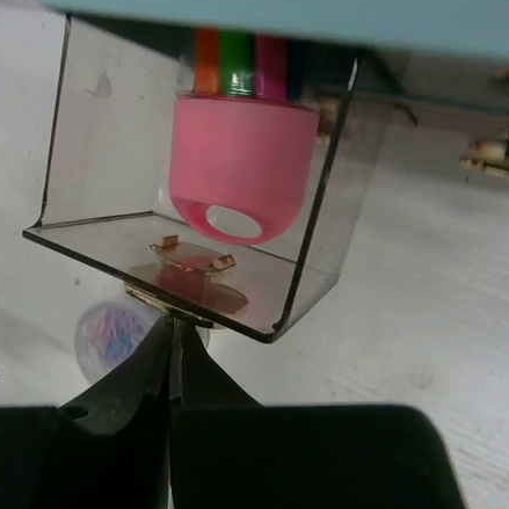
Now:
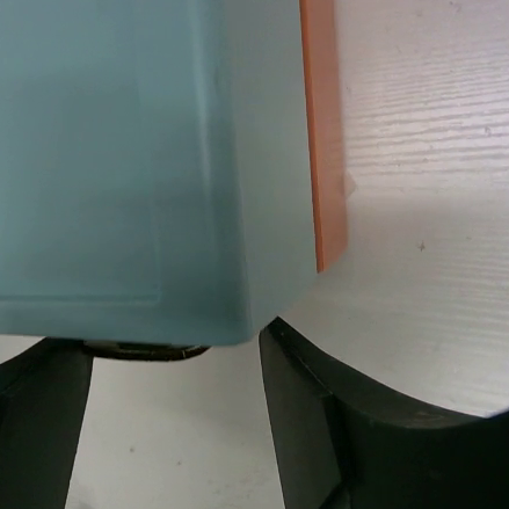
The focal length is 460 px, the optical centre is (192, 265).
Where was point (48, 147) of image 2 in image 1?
out of view
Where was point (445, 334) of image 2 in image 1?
out of view
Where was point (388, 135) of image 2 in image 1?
out of view
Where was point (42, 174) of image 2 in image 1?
out of view
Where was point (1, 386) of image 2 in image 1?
on the gripper
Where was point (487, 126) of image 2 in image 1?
out of view
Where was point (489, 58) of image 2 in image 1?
out of view
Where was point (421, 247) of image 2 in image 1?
out of view
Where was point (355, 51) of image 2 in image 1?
out of view
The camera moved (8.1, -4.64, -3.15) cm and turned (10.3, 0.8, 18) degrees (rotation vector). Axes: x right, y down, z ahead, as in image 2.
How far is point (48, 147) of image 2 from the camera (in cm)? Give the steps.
Same point in image 1: out of view, so can't triangulate
Estimated depth ≈ 9.3 cm
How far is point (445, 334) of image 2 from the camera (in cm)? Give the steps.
Same point in image 1: out of view, so can't triangulate
Estimated depth ≈ 19.8 cm
